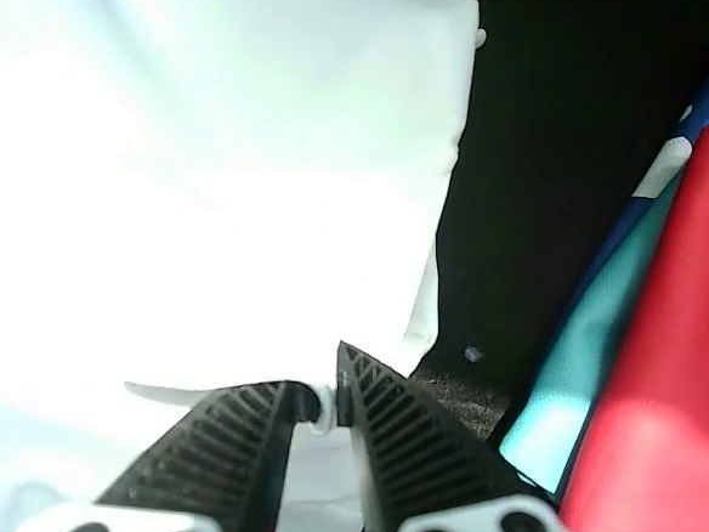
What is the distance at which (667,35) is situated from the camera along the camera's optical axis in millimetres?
197

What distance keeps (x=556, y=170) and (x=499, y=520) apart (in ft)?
0.50

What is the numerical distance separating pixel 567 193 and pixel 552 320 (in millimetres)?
48

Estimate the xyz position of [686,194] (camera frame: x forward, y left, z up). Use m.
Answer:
(0.181, -0.107, 0.023)

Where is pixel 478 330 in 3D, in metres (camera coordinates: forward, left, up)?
(0.213, -0.048, -0.025)

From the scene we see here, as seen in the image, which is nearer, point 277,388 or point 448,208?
point 277,388

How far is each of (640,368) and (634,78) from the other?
0.10 m

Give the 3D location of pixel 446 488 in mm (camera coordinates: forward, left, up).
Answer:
(86, -14, -35)

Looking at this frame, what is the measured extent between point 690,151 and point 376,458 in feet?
0.56

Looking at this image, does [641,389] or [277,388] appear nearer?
[277,388]

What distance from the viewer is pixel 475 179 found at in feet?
0.66

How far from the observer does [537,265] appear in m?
0.21

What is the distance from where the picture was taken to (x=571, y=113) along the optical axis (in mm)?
199

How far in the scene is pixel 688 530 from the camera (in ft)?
0.56

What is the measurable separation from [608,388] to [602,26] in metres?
0.12

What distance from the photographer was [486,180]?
0.660 ft

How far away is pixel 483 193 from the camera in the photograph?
0.663 ft

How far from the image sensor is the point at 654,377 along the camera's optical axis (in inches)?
6.84

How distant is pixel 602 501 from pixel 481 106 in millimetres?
136

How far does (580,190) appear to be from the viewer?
205mm
